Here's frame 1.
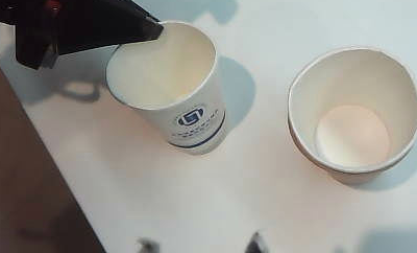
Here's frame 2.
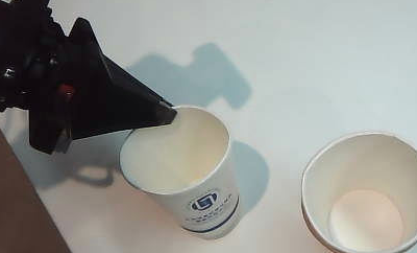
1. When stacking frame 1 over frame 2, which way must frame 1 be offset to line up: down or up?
Down.
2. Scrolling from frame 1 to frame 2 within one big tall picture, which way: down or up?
Up.
